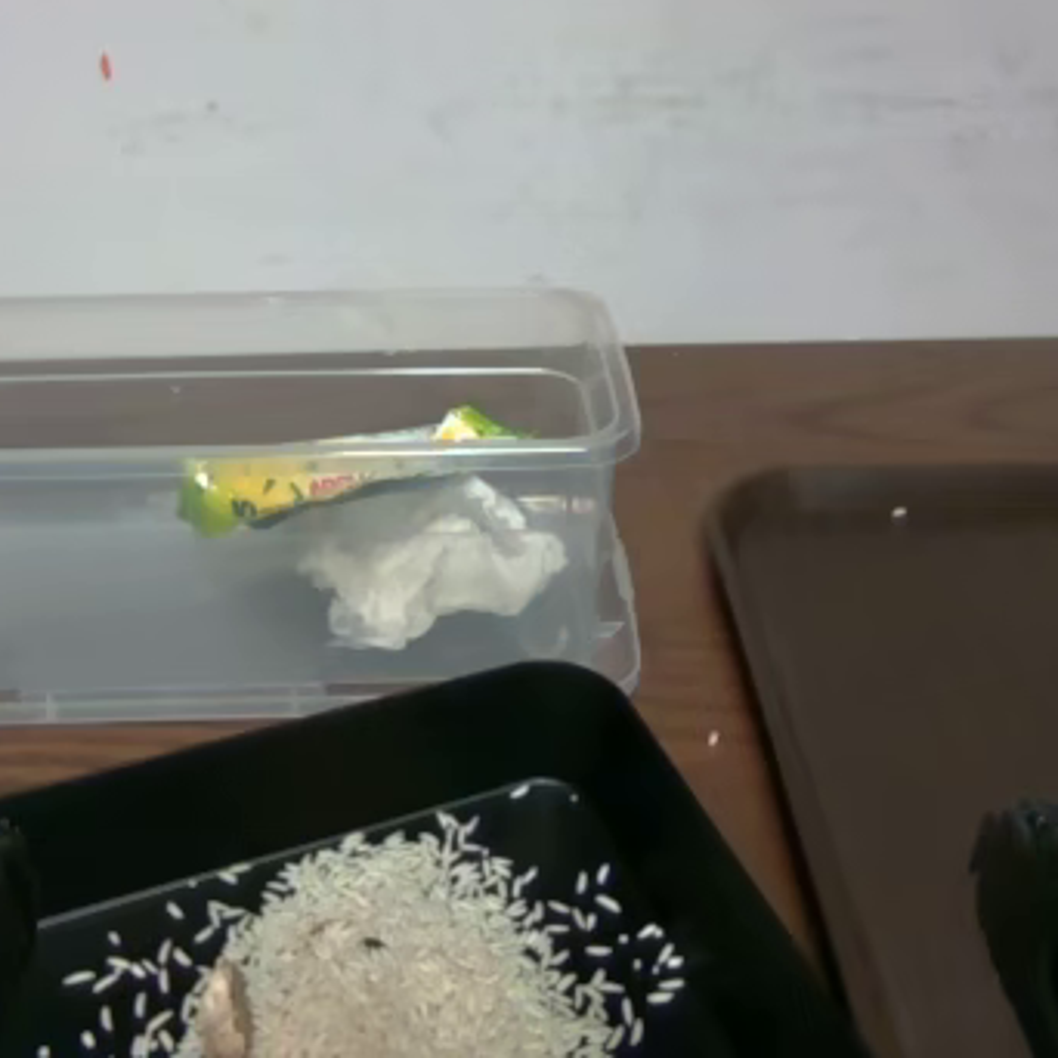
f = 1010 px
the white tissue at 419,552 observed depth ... 0.34 m.
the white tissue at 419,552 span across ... 0.08 m.
